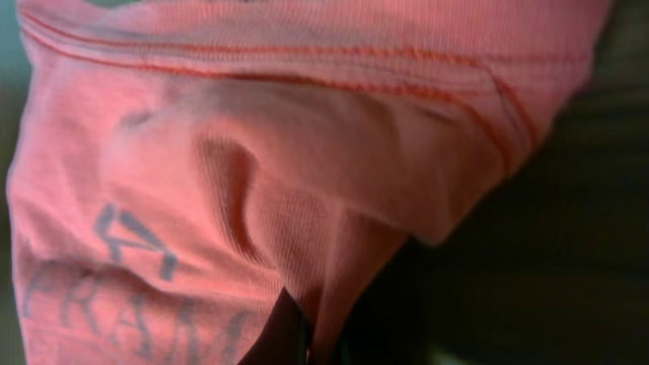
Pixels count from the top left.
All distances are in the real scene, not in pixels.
The distance separating the spot at pixel column 319, row 322 and the spot at pixel column 269, row 343 is roughly 1.2 cm.
The range from the camera to the spot at pixel column 319, row 322 is 6.7 cm.
The spot at pixel column 269, row 343 sits 5.9 cm from the camera.
